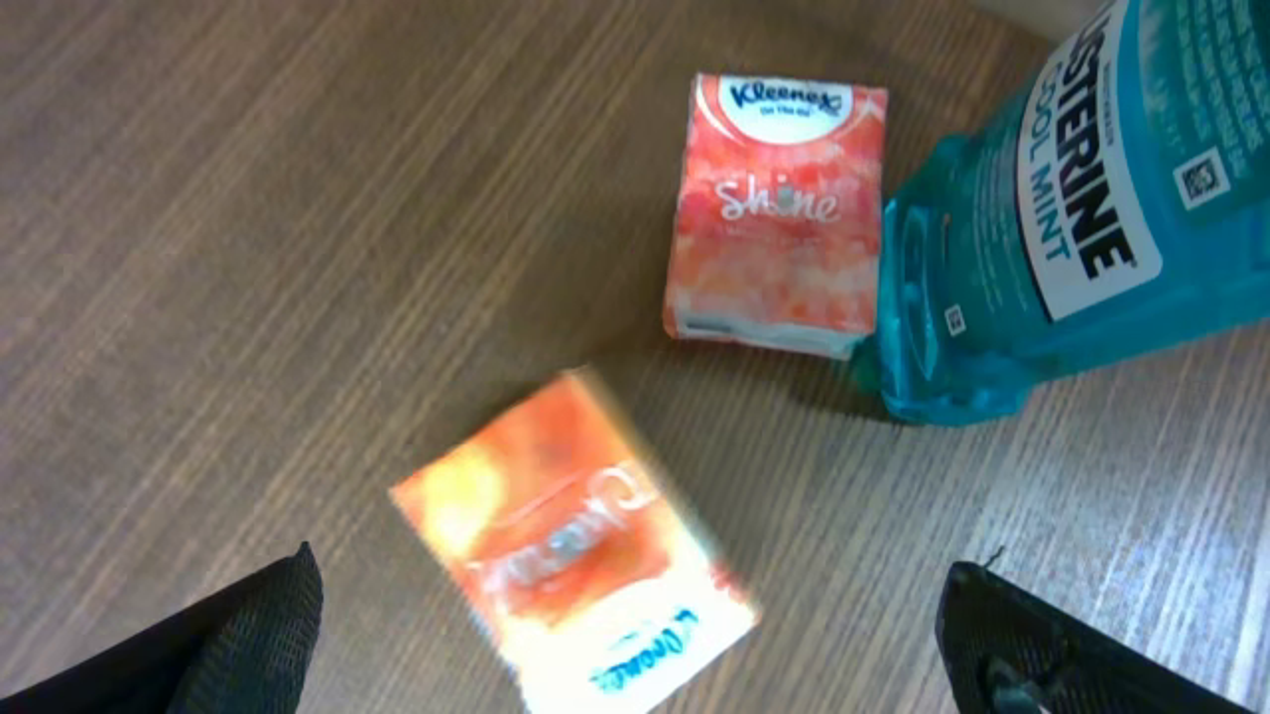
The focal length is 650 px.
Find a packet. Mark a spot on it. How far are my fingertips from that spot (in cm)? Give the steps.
Where the fingertips would meet: at (627, 591), depth ≈ 9.5 cm
Packet: at (778, 221), depth ≈ 16.6 cm
Ahead = object depth - fingertip depth = 16.6 - 9.5 = 7.1 cm
Right of the fingertips ≈ 3.9 cm
Down from the fingertips ≈ -6.9 cm
Distance = √(ahead² + right² + down²) = √(7.1² + 3.9² + (-6.9)²) = 10.6 cm
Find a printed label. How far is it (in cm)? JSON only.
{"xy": [1086, 235], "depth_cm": 10.6}
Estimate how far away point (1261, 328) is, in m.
0.196
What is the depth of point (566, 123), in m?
0.203
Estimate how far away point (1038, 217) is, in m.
0.116
